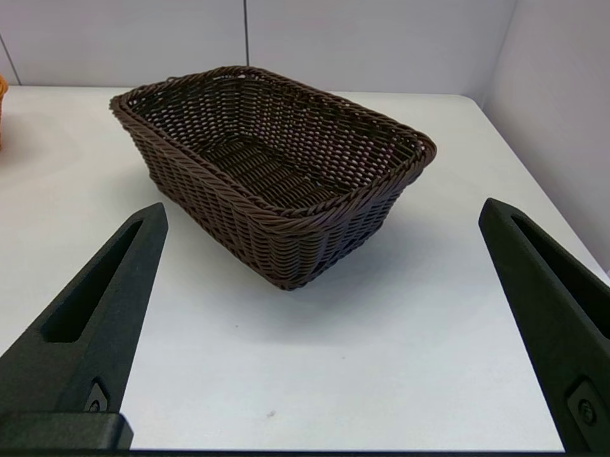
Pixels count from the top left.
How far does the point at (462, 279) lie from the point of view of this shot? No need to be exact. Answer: 14 inches
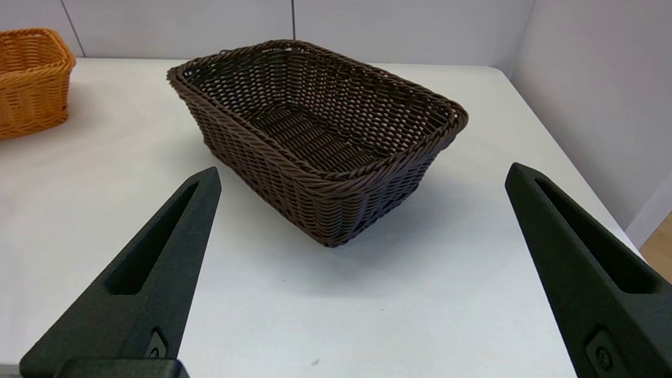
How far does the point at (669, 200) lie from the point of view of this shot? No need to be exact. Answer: 15 inches
